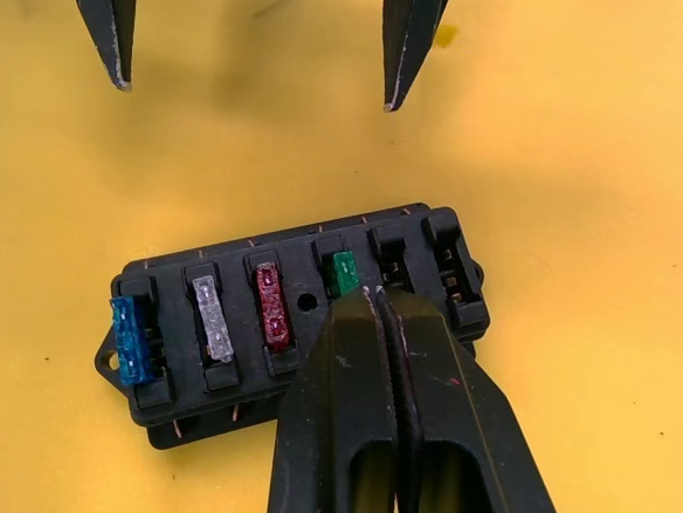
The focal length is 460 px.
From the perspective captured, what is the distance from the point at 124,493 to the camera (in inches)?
4.46

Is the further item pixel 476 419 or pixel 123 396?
pixel 123 396

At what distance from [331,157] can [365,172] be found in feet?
0.04

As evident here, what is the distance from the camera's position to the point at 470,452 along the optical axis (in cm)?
5.7

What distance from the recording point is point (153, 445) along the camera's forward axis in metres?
0.11

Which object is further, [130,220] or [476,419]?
[130,220]

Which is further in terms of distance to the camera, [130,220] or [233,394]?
[130,220]

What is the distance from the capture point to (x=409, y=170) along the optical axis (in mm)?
147

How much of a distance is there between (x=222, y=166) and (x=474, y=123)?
8.4 cm

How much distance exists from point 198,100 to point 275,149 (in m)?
0.03

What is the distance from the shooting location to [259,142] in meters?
0.15

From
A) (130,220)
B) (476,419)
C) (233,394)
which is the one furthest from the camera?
(130,220)

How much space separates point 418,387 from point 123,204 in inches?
4.36

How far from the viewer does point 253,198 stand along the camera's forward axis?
0.463ft

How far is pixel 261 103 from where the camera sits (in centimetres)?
15.1

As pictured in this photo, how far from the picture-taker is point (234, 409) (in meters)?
0.11

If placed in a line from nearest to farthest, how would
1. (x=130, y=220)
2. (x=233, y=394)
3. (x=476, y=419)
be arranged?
1. (x=476, y=419)
2. (x=233, y=394)
3. (x=130, y=220)

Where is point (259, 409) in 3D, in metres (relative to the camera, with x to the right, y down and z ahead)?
(-0.021, 0.040, 0.117)

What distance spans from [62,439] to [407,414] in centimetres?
10.2

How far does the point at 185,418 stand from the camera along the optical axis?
11.3 centimetres

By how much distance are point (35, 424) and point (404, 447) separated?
106mm

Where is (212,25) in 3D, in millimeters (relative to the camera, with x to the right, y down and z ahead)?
(-45, -81, 158)

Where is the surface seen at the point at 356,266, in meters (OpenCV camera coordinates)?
(0.004, 0.003, 0.117)
